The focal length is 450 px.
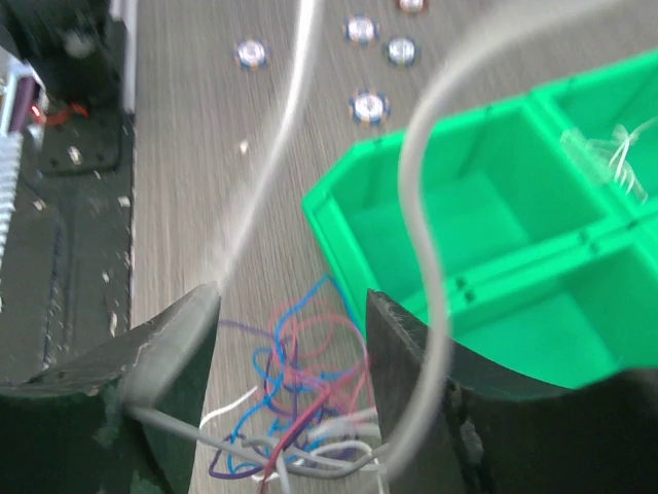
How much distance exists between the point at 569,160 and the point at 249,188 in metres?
0.24

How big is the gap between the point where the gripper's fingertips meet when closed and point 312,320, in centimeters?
18.9

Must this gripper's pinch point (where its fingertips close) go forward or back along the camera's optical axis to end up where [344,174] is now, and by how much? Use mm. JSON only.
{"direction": "forward", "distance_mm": 170}

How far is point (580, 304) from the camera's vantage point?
0.34 meters

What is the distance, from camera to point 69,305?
12.83 inches

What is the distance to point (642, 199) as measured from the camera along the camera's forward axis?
0.39m

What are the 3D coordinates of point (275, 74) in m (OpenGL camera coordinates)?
(-0.055, 0.174, -0.447)

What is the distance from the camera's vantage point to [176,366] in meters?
0.10

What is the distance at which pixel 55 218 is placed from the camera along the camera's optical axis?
356 mm

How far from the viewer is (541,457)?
0.169ft

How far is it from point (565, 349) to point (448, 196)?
0.483 feet

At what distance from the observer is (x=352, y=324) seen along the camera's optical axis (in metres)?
0.33

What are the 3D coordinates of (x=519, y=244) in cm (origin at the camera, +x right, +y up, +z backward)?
(15.3, 0.2, -37.0)

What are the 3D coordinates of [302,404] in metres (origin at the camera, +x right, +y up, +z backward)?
(-0.019, -0.109, -0.306)

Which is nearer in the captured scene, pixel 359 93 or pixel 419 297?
pixel 419 297

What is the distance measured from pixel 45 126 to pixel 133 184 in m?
0.11

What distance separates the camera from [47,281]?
332 mm

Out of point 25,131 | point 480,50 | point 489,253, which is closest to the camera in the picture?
point 489,253

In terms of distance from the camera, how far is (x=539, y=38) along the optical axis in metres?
0.49

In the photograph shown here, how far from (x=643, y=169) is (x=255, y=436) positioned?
397 millimetres

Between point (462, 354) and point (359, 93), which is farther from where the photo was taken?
point (359, 93)

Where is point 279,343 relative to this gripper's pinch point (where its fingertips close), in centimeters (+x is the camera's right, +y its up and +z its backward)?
(-2.4, -5.3, -17.6)

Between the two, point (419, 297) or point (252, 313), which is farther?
point (252, 313)

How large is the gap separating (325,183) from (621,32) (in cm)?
40.5

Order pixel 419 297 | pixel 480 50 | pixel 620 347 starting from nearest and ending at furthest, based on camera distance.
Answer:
pixel 419 297 < pixel 620 347 < pixel 480 50

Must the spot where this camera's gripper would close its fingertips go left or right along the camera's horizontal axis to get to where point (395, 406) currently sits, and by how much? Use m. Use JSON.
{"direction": "right", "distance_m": 0.029}

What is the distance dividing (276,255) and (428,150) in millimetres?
141
